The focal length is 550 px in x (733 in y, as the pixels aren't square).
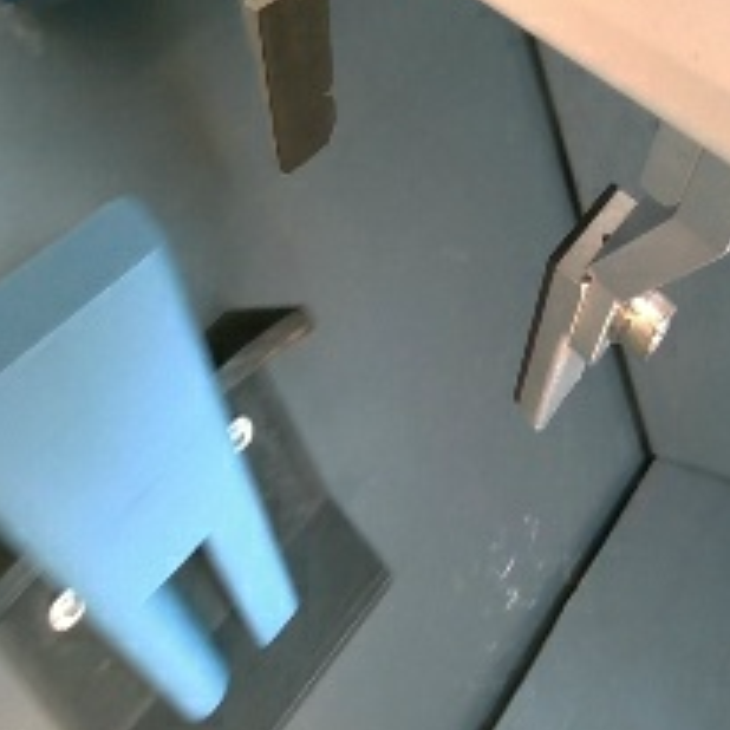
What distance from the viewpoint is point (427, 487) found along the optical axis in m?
0.292

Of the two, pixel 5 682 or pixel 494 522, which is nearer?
pixel 5 682

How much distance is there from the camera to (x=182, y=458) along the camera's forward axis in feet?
0.472

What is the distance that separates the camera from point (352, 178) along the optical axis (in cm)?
26.2

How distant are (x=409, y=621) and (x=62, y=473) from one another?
0.683 ft

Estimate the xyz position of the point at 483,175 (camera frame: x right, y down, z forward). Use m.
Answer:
(0.066, -0.079, 0.303)

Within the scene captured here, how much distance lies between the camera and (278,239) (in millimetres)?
244

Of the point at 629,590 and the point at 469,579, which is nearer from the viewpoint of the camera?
the point at 469,579

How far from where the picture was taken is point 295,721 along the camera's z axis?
0.848 ft

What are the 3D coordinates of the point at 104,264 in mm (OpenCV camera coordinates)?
(-52, -15, 112)

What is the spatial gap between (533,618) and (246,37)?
0.289m

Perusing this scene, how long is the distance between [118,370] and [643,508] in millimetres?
350

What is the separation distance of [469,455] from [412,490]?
0.130 ft

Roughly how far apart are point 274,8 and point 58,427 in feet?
0.300

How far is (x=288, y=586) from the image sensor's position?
0.720 feet

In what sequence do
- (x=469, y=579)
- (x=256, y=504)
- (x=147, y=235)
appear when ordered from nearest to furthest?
(x=147, y=235)
(x=256, y=504)
(x=469, y=579)

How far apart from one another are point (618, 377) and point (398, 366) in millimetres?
180

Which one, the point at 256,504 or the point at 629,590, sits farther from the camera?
the point at 629,590

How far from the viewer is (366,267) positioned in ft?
0.878

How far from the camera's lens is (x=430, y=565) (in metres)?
0.295

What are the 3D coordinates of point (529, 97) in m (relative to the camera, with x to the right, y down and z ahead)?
(0.097, -0.118, 0.318)

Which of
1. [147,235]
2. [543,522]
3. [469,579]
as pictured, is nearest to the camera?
[147,235]

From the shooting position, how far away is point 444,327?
29.3 centimetres
